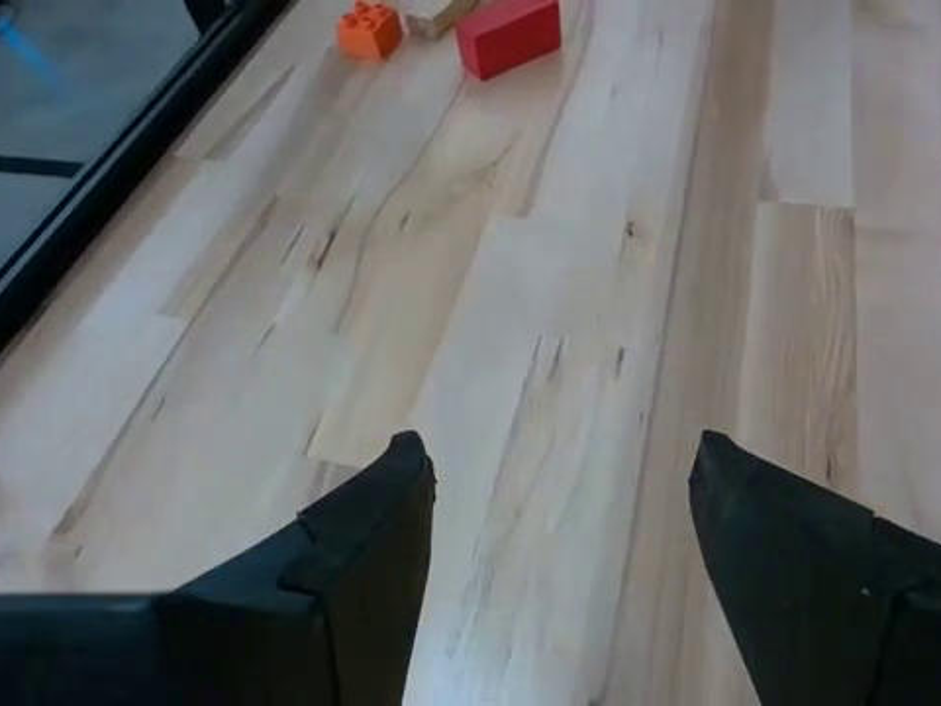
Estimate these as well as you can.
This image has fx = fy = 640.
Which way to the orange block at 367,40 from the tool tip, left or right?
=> left
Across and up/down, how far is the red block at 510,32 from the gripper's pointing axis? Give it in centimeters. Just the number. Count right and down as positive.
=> -0.6, -11.1
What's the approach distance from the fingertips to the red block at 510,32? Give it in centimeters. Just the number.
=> 33.4
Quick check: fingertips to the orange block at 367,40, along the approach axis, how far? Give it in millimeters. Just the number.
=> 371
